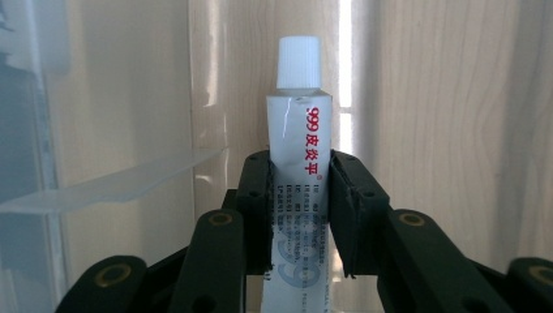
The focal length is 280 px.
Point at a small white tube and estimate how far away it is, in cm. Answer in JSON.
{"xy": [300, 103], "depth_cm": 8.9}
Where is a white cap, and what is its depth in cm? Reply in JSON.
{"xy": [298, 51], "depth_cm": 9.2}
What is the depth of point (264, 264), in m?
0.079
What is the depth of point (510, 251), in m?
0.154
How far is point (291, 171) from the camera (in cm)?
9.3
